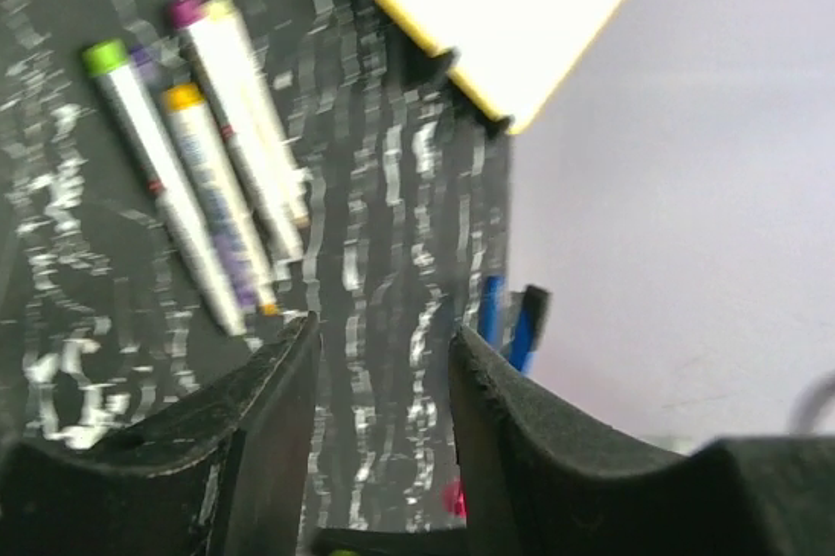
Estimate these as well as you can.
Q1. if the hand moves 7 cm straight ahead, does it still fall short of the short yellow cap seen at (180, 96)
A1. yes

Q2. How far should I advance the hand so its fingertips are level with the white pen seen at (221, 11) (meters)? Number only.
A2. 0.142

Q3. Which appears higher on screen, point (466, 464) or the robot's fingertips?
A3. the robot's fingertips

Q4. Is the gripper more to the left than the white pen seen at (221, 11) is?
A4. no

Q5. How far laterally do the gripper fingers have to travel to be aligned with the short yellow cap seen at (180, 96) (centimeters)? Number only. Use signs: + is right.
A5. -7.6

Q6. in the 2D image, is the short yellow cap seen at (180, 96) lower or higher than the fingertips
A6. higher

